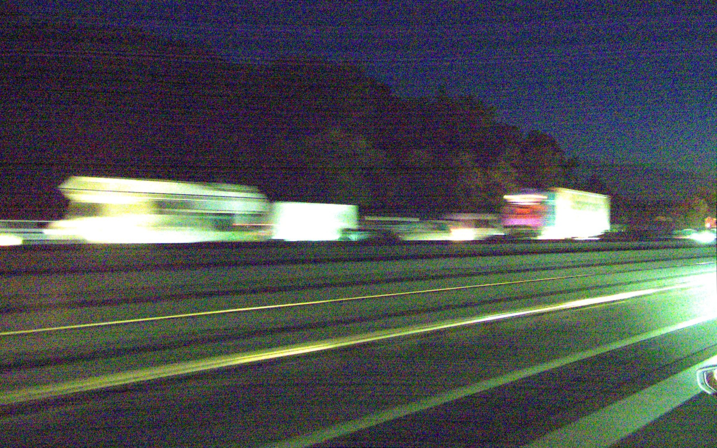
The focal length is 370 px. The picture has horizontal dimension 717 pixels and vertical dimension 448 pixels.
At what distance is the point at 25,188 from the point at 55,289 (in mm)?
69994

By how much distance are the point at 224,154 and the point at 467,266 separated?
60.0 metres

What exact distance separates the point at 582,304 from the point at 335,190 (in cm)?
4671

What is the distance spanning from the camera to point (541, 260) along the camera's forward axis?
181 inches

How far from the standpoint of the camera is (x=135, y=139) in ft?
211

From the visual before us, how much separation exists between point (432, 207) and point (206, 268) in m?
72.9

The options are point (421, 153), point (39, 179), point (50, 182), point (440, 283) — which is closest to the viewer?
point (440, 283)

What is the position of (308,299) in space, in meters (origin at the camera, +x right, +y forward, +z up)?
(-0.42, 2.96, -0.56)

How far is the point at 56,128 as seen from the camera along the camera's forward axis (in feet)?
192

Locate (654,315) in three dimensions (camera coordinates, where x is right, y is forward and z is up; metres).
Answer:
(4.79, 6.01, -1.39)

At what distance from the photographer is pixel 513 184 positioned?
7462 centimetres

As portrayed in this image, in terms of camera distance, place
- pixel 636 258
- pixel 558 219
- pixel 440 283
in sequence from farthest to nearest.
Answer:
pixel 558 219 > pixel 636 258 > pixel 440 283

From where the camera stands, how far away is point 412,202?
6789 centimetres

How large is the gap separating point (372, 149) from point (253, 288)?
235 ft

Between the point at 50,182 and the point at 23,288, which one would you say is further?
the point at 50,182

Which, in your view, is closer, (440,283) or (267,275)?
(267,275)

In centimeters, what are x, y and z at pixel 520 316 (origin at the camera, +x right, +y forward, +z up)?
(231, 534, -125)

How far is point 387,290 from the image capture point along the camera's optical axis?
11.1ft

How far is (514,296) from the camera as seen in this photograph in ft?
14.7

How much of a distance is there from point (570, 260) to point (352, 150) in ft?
195

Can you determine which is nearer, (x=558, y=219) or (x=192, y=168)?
(x=558, y=219)

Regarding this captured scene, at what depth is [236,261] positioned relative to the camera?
113 inches

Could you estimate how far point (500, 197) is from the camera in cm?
7575
